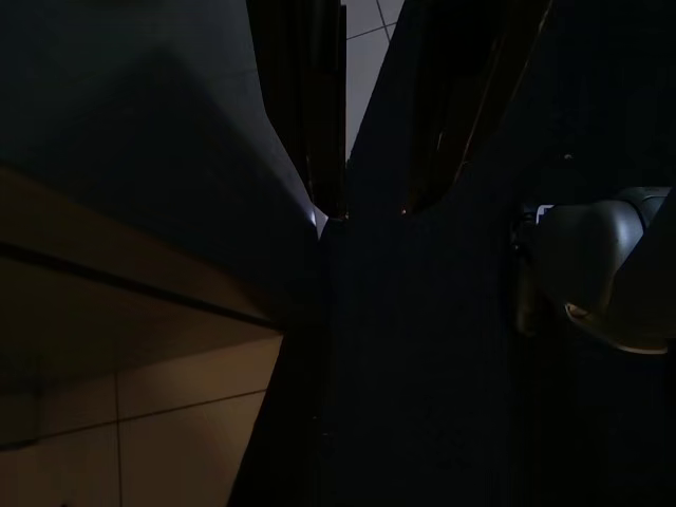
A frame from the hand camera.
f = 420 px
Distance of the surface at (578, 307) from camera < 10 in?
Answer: No.
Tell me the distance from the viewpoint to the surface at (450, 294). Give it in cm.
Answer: Around 67.1 cm.
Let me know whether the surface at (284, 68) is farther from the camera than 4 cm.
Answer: Yes.
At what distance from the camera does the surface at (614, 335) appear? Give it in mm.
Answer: Around 299 mm.
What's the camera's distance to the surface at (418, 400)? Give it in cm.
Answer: Around 64.4 cm.
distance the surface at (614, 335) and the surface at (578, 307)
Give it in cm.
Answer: Around 3.7 cm.
